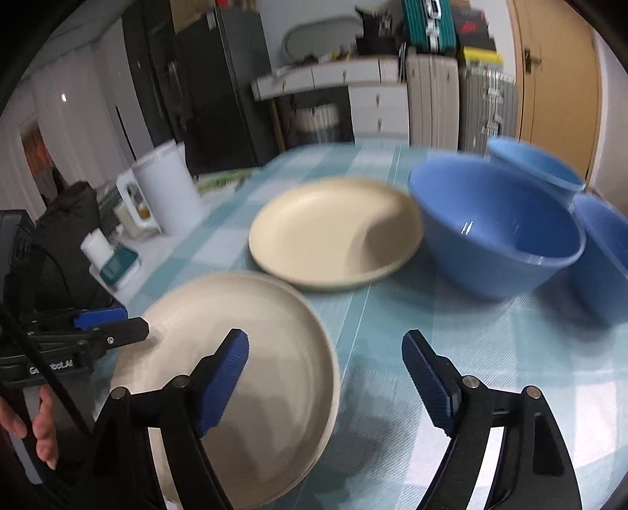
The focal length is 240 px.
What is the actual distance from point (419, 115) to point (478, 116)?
35.5 cm

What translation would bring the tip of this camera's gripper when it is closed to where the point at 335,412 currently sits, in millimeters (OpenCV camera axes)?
(5, 43, -10)

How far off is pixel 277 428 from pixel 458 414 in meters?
0.126

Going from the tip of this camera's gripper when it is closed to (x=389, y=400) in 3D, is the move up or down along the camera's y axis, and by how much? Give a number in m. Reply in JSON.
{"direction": "down", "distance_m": 0.054}

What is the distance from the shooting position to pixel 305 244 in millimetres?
276

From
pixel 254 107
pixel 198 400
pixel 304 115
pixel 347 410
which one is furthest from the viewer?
pixel 254 107

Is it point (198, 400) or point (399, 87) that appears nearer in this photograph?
point (198, 400)

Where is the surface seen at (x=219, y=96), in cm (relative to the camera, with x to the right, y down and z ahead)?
(-76.0, -126.6, 127.5)

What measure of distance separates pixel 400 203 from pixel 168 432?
12.18 inches

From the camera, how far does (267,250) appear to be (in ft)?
0.850

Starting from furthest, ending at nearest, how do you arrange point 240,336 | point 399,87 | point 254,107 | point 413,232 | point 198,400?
point 254,107 → point 399,87 → point 413,232 → point 240,336 → point 198,400

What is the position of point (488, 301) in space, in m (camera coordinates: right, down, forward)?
(0.152, 0.028, 0.186)

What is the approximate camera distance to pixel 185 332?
0.199m

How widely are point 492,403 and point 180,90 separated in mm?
2348

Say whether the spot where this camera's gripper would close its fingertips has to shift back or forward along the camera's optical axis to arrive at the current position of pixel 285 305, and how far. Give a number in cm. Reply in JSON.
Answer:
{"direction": "forward", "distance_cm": 6.4}

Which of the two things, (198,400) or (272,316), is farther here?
(272,316)

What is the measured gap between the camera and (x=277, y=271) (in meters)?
0.219

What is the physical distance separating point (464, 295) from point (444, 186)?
0.114 metres

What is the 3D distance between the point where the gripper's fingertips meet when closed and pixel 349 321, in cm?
7.3

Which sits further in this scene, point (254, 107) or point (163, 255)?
point (254, 107)

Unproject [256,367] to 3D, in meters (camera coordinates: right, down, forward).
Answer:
(-0.053, 0.075, 0.173)

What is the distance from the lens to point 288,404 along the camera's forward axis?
151 millimetres

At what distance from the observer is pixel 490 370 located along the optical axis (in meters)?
0.144

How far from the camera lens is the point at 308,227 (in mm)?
295

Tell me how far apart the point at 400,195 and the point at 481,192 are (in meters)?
0.105

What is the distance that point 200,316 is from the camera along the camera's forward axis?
20.9 centimetres

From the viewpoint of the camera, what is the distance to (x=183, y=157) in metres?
0.496
